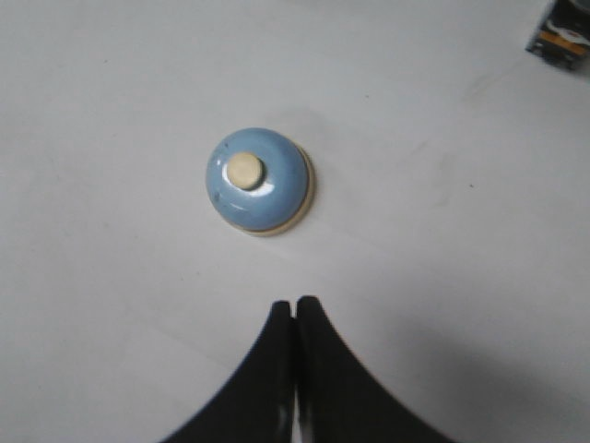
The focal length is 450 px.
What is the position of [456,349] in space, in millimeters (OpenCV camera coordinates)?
(92, 77, 256)

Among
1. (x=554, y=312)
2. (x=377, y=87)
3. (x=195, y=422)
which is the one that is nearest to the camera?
(x=195, y=422)

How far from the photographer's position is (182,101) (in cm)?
29.9

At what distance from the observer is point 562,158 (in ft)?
0.857

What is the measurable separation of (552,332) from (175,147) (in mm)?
247

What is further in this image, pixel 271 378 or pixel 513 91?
pixel 513 91

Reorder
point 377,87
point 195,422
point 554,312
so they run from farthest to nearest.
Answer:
point 377,87 → point 554,312 → point 195,422

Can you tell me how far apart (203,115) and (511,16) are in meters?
0.198

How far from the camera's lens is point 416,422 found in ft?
0.213

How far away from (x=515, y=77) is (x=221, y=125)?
0.180 meters

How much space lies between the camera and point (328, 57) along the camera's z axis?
288 mm

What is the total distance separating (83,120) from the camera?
30.7 centimetres

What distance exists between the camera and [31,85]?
317 mm

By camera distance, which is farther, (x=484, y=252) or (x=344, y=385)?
(x=484, y=252)

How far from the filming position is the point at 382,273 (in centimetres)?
26.7

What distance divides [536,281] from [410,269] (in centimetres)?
6.8

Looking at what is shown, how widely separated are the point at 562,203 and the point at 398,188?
0.296 feet

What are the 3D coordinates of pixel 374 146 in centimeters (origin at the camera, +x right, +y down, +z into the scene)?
(5.0, -3.9, 27.7)

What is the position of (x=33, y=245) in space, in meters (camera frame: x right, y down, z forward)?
(-0.169, 0.023, 0.300)

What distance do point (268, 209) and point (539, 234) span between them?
0.502 ft

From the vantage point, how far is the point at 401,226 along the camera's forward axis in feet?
0.881

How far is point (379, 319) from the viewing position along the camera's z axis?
0.864ft

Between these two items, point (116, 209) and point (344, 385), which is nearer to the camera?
point (344, 385)
